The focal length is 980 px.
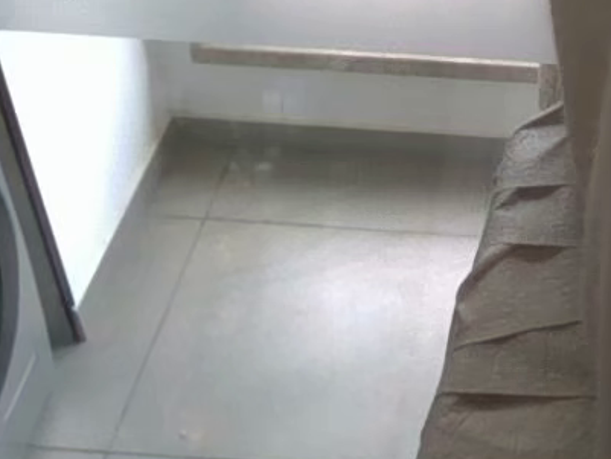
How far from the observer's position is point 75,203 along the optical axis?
1754mm

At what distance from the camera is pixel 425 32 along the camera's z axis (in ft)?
1.268

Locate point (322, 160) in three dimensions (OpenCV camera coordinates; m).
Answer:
(0.046, -0.142, 2.117)

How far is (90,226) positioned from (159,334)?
0.225 metres

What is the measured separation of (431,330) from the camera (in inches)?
69.66

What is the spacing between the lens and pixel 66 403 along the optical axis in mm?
1749

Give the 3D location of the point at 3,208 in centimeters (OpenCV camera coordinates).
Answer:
(-40.2, -3.0, 145.6)

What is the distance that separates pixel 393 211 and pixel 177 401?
57.3cm

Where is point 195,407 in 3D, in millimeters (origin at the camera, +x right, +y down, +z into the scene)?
(-170, 300, 1721)

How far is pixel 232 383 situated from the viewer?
5.738 feet

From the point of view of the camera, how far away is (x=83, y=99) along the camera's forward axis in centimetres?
175.6

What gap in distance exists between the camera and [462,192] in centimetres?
201.8

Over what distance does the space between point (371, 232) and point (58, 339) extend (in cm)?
59.7

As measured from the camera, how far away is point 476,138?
2034mm

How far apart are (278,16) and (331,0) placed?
2.2 cm

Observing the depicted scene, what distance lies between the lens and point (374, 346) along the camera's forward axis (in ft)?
5.811
